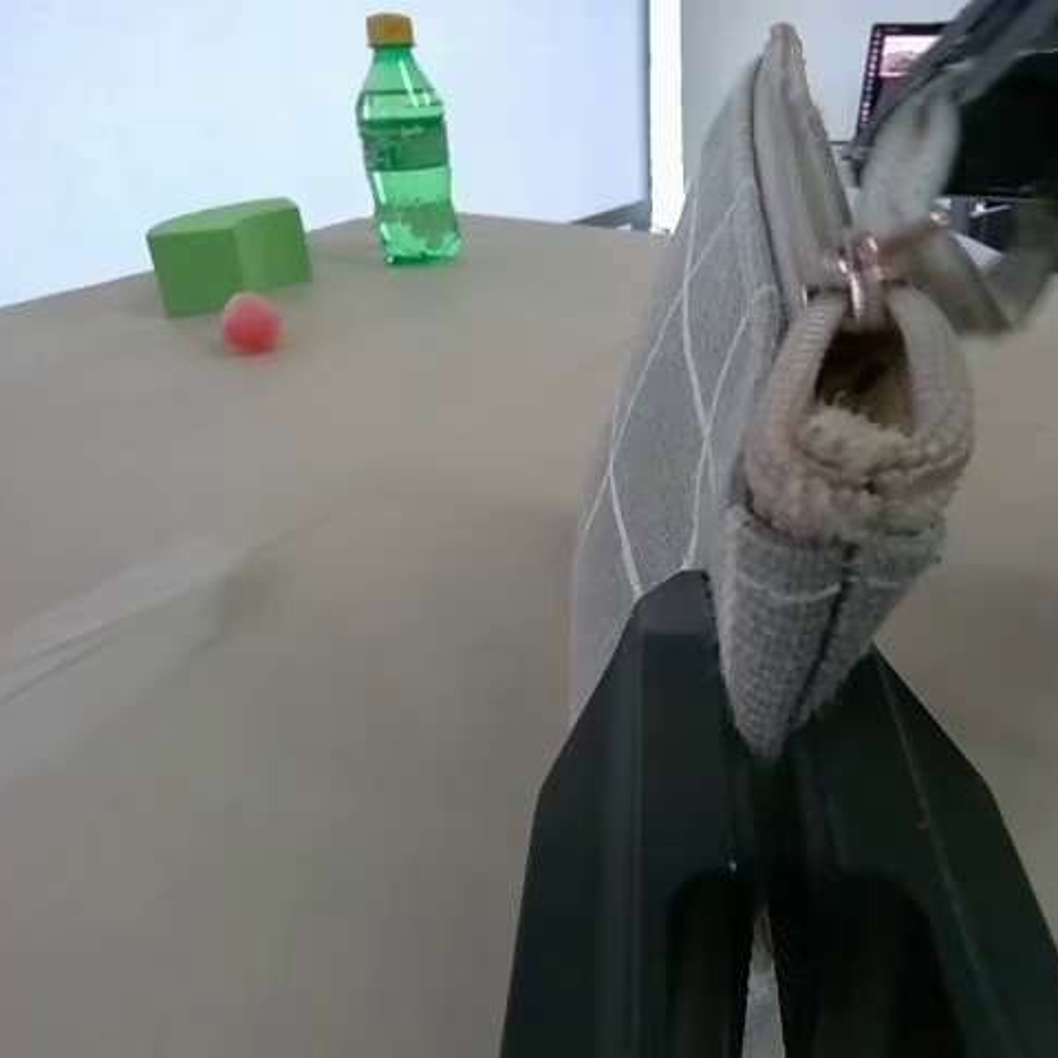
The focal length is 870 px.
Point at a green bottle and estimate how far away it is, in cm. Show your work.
Pixel: (408, 144)
Endpoints: (361, 145), (446, 131)
Size in the image = sqrt((446 - 361)^2 + (145 - 131)^2) = 86 px
Real size ≈ 6.1 cm
Distance from the camera = focal length * real size / size in the image = 870 * 6.1 / 86 = 61.7 cm
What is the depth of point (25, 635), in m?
0.25
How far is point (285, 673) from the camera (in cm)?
23.0
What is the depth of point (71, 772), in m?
0.20
